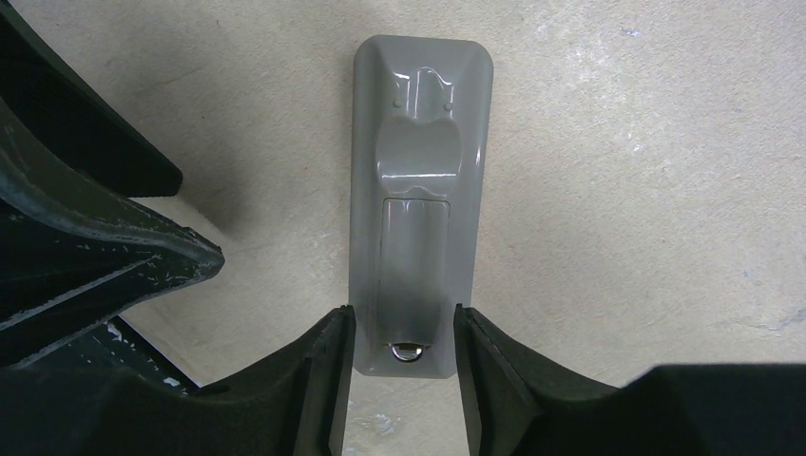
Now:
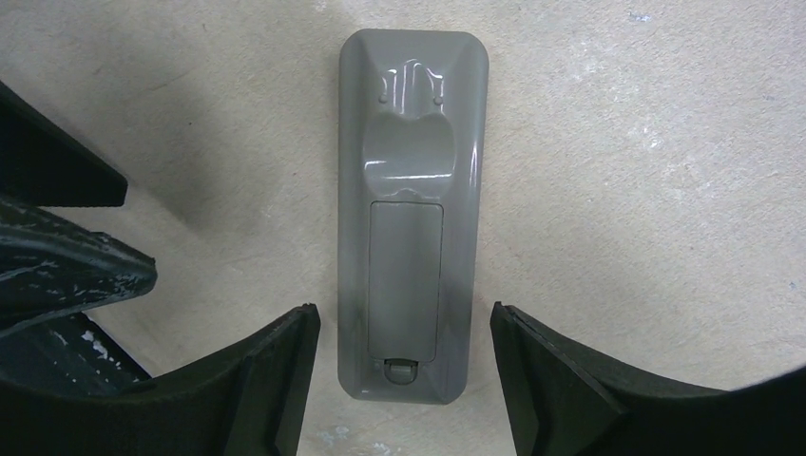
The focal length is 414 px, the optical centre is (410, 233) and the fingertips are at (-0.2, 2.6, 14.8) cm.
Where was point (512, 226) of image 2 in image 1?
[508, 220]
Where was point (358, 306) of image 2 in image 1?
[368, 292]
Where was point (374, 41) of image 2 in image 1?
[389, 47]
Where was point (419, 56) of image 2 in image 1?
[431, 63]
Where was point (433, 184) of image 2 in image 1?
[441, 183]
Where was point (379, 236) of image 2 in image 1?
[390, 229]
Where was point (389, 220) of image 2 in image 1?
[400, 215]
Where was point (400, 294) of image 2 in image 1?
[407, 282]
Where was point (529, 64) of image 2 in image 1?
[529, 71]
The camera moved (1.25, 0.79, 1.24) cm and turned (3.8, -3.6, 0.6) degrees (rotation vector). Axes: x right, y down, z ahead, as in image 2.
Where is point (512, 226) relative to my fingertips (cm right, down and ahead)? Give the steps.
Same point in image 1: (508, 220)
Lens distortion: small
Without the rotation = (508, 220) rotated by (-3.8, 3.6, -0.6) degrees = (536, 246)
Disparity in x = 536 - 512 = 24 px
Pixels from centre = 536 - 410 = 126 px
Depth = (focal length * move right - pixels from centre * move ahead) / disparity = (414 * 1.25 - 126 * 1.24) / 24 = (517.5 - 156.24) / 24 = 361.26 / 24 = 15.1 cm
Right of the camera = (x - centre x) * depth / focal length = (512 - 410) * 15.1 / 414 = 3.7 cm
Down from the camera = (y - centre y) * depth / focal length = (226 - 233) * 15.1 / 414 = -0.3 cm
From the fingertips = (right, down, depth) - fingertips = (3.7, -0.3, 15.1) - (-0.2, 2.6, 14.8) = (3.9, -2.9, 0.3) cm
If I closed now, would that point be between the fingertips? no
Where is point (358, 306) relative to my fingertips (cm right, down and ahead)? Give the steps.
Same point in image 1: (368, 292)
Lens distortion: small
Without the rotation = (368, 292) rotated by (-3.8, 3.6, -0.6) degrees = (395, 320)
Disparity in x = 395 - 358 = 37 px
Pixels from centre = 395 - 410 = -15 px
Depth = (focal length * move right - pixels from centre * move ahead) / disparity = (414 * 1.25 - (-15) * 1.24) / 37 = (517.5 - (-18.6)) / 37 = 536.1 / 37 = 14.5 cm
Right of the camera = (x - centre x) * depth / focal length = (358 - 410) * 14.5 / 414 = -1.8 cm
Down from the camera = (y - centre y) * depth / focal length = (306 - 233) * 14.5 / 414 = 2.6 cm
From the fingertips = (right, down, depth) - fingertips = (-1.8, 2.6, 14.5) - (-0.2, 2.6, 14.8) = (-1.6, 0.0, -0.3) cm
If I closed now, would that point be between the fingertips? yes
